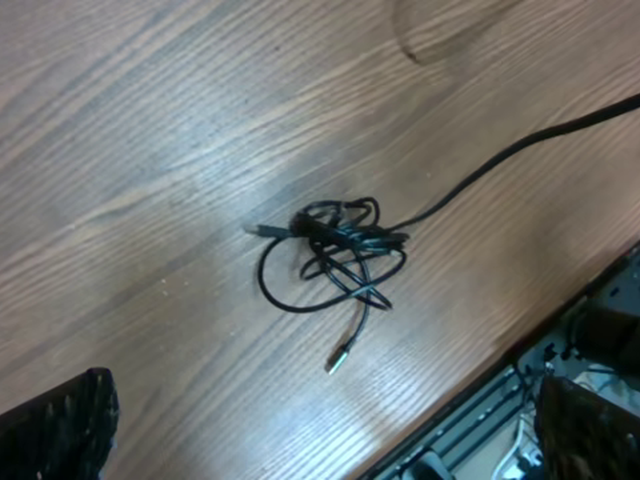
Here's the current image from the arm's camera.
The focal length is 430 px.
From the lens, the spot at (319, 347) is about 43.7 cm away.
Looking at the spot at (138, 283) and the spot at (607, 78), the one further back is the spot at (607, 78).
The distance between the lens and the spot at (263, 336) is 42.3 cm.
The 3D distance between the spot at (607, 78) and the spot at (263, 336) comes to 50.8 cm.
